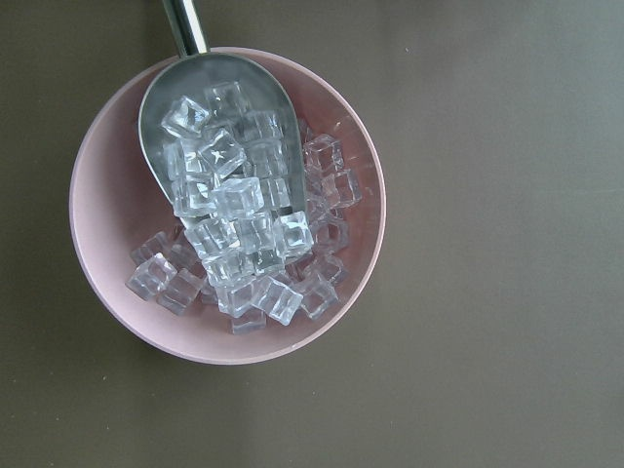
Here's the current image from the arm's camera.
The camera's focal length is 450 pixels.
Point (214, 117) is at a depth of 287 mm.
From point (203, 144) to point (569, 78) it is 307 mm.
The distance separating point (449, 172) and point (460, 436) is roughly 223 mm.
